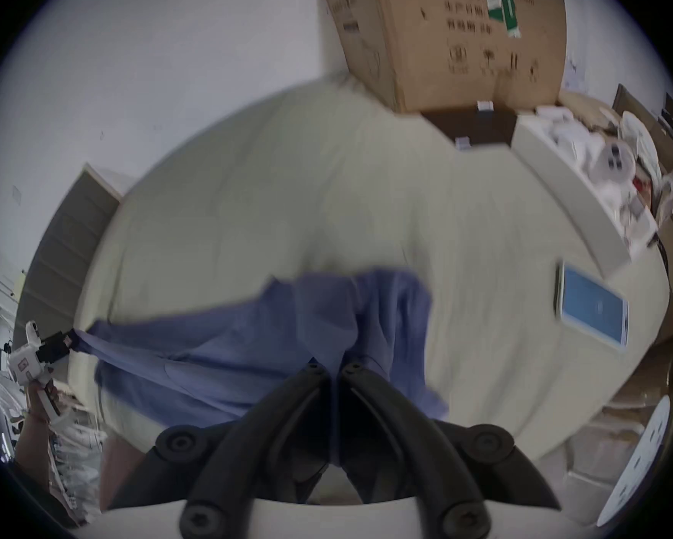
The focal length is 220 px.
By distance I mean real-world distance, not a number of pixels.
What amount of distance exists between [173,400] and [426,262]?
1.170 feet

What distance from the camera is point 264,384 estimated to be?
0.190 metres

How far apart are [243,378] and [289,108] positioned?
0.702 m

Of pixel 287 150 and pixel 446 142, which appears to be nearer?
pixel 446 142

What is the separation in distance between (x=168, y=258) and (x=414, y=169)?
47.2 centimetres

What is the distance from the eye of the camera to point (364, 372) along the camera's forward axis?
8.7 cm

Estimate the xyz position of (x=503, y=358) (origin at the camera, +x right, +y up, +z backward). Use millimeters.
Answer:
(159, -85, -157)

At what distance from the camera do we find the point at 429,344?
0.603 ft

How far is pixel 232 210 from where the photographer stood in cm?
34.7

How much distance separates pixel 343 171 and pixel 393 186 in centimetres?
8.8

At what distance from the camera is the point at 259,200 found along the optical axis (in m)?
0.337

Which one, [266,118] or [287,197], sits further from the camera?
[266,118]

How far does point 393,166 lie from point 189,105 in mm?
1015

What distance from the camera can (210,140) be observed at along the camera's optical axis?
0.617 meters

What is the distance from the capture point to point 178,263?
12.93 inches

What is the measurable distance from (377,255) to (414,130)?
280 mm

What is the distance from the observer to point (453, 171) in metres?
0.269

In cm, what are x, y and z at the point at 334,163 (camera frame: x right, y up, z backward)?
(-0.2, 17.7, -33.4)

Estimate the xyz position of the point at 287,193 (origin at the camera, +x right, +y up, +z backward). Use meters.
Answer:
(-0.079, 0.121, -0.327)

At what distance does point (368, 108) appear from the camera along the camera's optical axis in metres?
0.417

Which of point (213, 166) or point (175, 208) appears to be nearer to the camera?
point (175, 208)

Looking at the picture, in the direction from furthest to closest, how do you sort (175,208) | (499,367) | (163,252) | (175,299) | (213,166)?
(213,166) > (175,208) > (163,252) > (175,299) > (499,367)

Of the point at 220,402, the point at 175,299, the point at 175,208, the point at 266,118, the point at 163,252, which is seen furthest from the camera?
the point at 266,118
